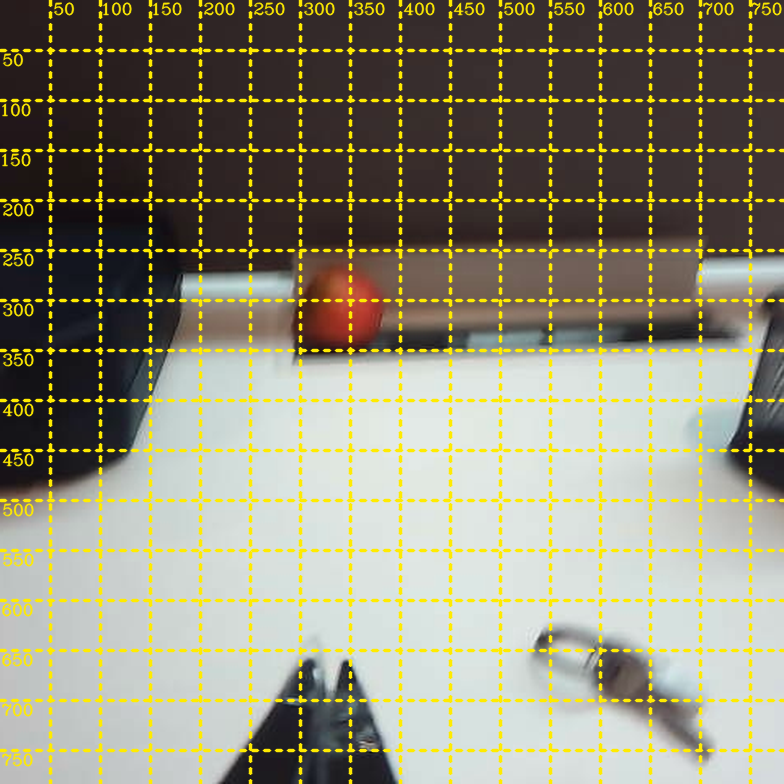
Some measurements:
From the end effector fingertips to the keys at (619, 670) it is 25.6 centimetres.
